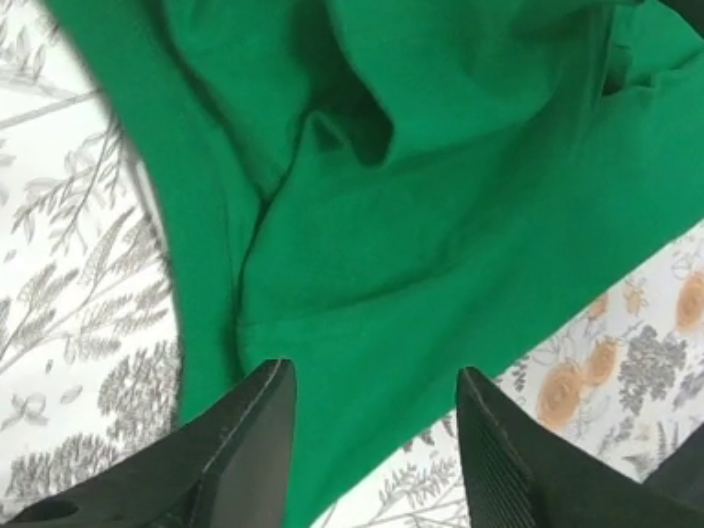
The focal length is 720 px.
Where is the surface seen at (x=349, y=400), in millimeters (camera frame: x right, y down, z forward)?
(-1, 53, 278)

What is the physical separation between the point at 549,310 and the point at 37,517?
297mm

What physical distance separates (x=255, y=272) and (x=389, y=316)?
6.6 centimetres

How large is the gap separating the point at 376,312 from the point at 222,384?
0.221 feet

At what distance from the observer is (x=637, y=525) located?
0.221 feet

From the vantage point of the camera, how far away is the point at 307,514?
27.0cm

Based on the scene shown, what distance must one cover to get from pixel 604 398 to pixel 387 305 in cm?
20.6

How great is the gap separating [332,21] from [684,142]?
0.263 m

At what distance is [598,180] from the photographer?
0.348 meters

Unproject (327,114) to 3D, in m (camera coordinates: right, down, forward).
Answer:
(-0.008, -0.050, 0.243)

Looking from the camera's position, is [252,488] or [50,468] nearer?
[252,488]

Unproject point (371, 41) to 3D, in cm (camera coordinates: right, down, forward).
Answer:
(0.6, -7.1, 23.3)

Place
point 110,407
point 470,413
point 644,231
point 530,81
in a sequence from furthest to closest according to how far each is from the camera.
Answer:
point 644,231
point 530,81
point 110,407
point 470,413

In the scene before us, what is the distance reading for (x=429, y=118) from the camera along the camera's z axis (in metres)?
0.247

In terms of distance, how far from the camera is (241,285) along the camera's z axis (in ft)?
0.791

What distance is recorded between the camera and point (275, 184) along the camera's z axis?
23.9 cm

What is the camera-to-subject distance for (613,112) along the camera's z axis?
0.338 metres

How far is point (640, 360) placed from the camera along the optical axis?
0.442 metres

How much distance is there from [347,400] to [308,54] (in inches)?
5.05

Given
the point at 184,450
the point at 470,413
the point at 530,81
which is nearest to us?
the point at 184,450

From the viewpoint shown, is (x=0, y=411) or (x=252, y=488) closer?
(x=252, y=488)

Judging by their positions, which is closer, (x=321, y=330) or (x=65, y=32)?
(x=65, y=32)

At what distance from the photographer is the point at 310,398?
0.880 feet
